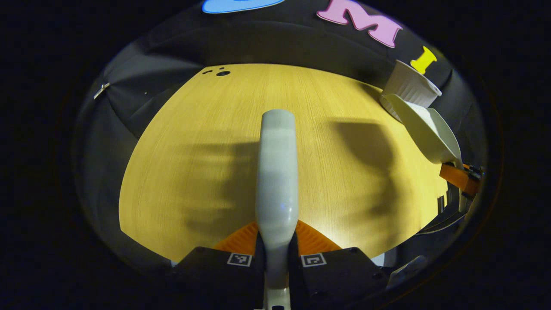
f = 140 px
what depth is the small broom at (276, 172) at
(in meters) About 0.115 metres.
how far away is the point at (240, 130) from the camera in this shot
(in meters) About 0.264 metres.
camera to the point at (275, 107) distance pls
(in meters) About 0.311 metres.
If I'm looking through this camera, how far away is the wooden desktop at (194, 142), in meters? About 0.242 metres.
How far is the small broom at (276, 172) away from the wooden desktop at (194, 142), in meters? About 0.213 metres.
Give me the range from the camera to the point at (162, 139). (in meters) About 0.239 metres.
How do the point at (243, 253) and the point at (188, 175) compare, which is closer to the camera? The point at (243, 253).
